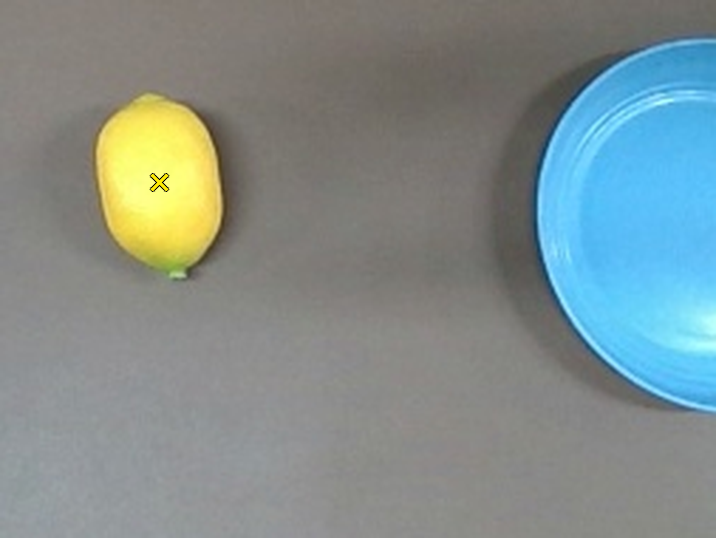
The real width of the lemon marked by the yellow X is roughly 6.2 centimeters.
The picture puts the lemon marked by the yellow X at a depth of 52.7 centimeters.
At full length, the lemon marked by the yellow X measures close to 8.9 centimeters.
